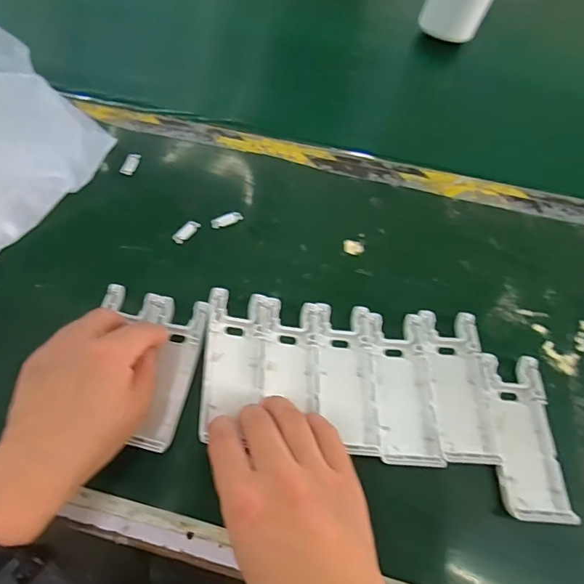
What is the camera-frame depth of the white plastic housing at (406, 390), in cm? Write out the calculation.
Opposite edges: (407, 315), (434, 467)
True span across the line of sight ~ 10.7 cm
Span in pixels = sqrt((434 - 407)**2 + (467 - 315)**2) = 154 px
Focal length ~ 460 px
Distance = focal length * true span / span in pixels = 460 * 10.7 / 154 = 32.0 cm
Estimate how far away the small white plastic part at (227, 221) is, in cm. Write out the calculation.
Opposite edges: (210, 225), (242, 215)
True span across the line of sight ~ 2.7 cm
Span in pixels = sqrt((242 - 210)**2 + (225 - 215)**2) = 34 px
Distance = focal length * true span / span in pixels = 460 * 2.7 / 34 = 36.5 cm
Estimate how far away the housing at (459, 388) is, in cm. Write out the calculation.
Opposite edges: (459, 313), (484, 464)
True span across the line of sight ~ 10.6 cm
Span in pixels = sqrt((484 - 459)**2 + (464 - 313)**2) = 153 px
Distance = focal length * true span / span in pixels = 460 * 10.6 / 153 = 31.9 cm
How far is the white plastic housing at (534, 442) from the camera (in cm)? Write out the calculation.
Opposite edges: (493, 355), (539, 522)
True span across the line of sight ~ 11.5 cm
Span in pixels = sqrt((539 - 493)**2 + (522 - 355)**2) = 173 px
Distance = focal length * true span / span in pixels = 460 * 11.5 / 173 = 30.6 cm
